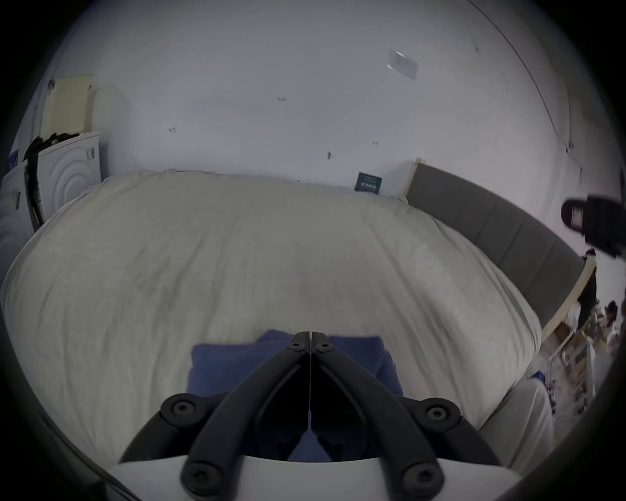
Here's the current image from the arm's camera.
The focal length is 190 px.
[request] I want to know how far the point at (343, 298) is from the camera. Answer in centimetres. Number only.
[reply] 31
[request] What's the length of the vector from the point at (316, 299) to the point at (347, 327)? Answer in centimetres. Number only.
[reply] 7
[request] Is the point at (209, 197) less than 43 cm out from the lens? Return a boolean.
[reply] False
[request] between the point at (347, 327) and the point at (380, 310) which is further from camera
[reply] point at (380, 310)
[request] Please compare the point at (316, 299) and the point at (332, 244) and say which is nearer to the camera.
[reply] point at (316, 299)
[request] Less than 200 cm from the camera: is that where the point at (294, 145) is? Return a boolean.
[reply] True
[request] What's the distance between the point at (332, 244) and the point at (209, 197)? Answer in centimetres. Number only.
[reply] 44
